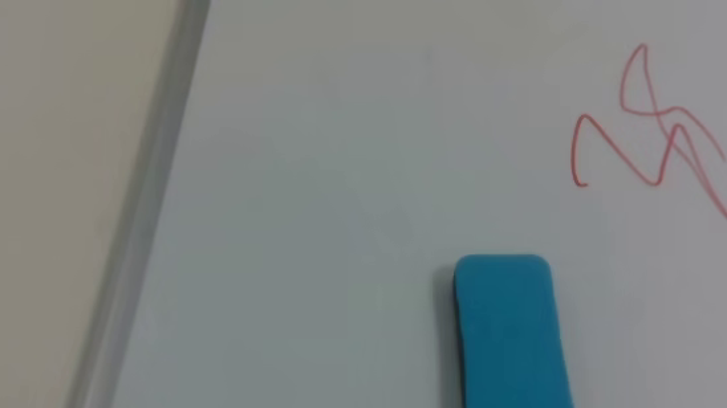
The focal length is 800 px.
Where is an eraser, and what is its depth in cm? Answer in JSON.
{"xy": [514, 355], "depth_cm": 39.1}
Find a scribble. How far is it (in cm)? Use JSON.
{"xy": [663, 162], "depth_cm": 47.9}
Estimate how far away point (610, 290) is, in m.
0.430
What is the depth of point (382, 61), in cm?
53.2
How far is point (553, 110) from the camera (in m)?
0.503
